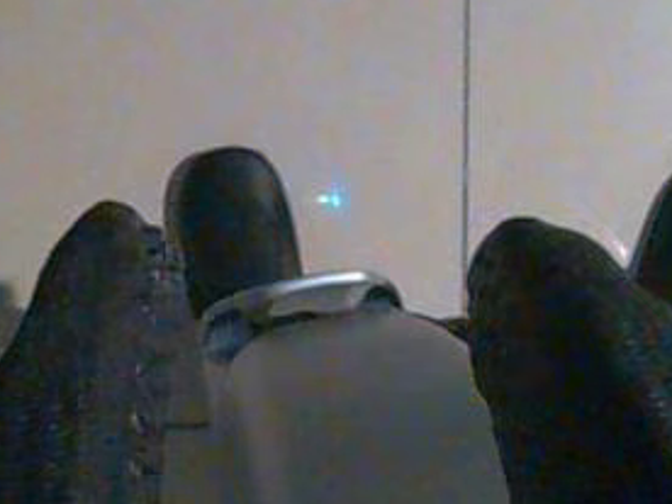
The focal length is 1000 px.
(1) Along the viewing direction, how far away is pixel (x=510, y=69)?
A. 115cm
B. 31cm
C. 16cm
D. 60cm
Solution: D.
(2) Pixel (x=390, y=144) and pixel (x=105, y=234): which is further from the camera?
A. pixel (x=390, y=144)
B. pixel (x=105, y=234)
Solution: A.
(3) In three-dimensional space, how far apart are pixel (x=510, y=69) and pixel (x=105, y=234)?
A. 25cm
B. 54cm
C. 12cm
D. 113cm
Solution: B.
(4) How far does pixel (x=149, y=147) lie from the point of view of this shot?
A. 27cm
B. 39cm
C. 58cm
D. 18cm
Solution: C.
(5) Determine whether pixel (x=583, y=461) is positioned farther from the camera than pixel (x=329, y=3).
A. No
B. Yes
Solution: A.
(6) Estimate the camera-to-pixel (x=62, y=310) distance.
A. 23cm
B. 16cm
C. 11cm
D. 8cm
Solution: D.
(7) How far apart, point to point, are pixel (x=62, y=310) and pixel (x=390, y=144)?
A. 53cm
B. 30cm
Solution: A.
